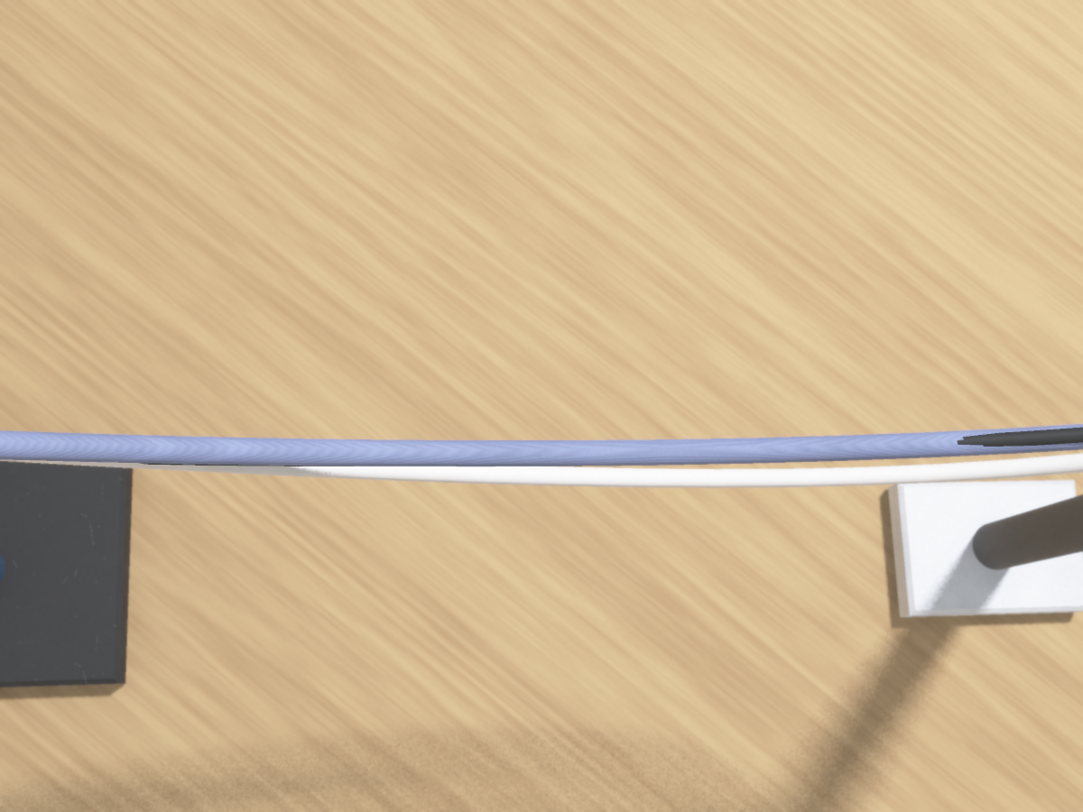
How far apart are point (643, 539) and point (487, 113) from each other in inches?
7.96

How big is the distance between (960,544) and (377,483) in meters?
0.246

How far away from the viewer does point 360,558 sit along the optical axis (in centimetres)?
54.0

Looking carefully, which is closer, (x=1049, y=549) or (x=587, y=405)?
(x=1049, y=549)

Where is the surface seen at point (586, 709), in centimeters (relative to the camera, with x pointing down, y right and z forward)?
(12.4, 1.8, 53.6)

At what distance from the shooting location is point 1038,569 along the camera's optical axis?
0.551 m

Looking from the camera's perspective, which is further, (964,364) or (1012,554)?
(964,364)

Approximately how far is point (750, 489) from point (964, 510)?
0.090 metres

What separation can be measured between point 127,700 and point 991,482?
1.207 ft

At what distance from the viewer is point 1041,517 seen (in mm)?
492

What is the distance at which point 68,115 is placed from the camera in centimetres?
57.0

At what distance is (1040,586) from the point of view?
55.0cm

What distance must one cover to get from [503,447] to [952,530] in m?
0.313

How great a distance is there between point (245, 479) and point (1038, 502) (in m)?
0.335

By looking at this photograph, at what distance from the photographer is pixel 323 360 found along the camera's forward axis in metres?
0.557

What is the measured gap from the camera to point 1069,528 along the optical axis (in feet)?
1.544

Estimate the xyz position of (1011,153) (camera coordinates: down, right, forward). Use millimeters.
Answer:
(-117, 218, 609)

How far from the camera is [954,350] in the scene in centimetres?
58.5

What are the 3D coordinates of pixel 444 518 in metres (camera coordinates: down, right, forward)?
(0.047, -0.040, 0.547)

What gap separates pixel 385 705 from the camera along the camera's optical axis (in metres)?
0.529
